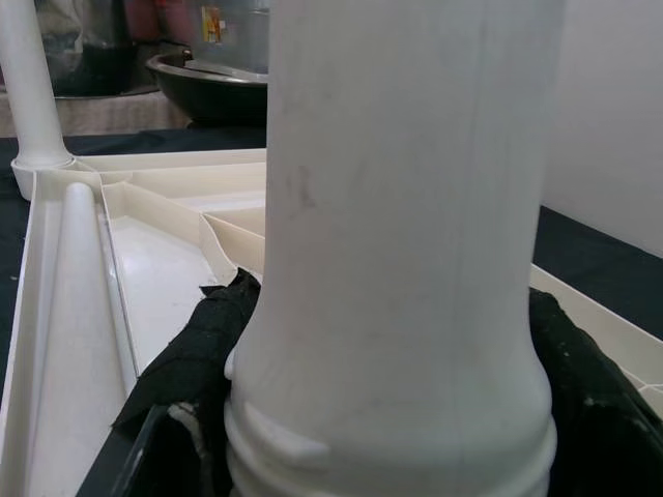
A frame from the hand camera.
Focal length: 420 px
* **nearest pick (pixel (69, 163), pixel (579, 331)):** pixel (579, 331)
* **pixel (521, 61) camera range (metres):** 0.055
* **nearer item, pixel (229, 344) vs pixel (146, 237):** pixel (229, 344)
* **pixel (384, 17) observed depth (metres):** 0.052
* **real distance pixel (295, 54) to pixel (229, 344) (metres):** 0.046
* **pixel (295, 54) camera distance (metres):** 0.058
